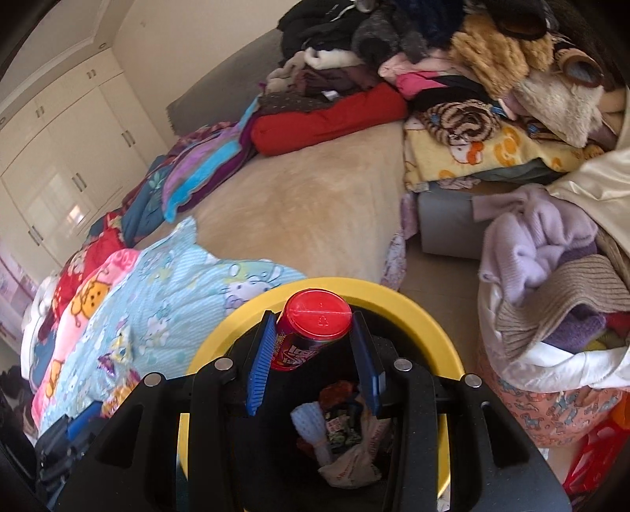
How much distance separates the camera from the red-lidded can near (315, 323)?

It's 10.9 cm away.

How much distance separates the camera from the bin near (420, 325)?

It's 17.6 cm away.

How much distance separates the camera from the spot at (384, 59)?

It's 47.5 cm away.

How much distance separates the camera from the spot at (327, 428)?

It's 29.9 cm away.

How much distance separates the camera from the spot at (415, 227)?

It's 70.9 cm away.

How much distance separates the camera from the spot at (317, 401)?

It's 33.8 cm away.

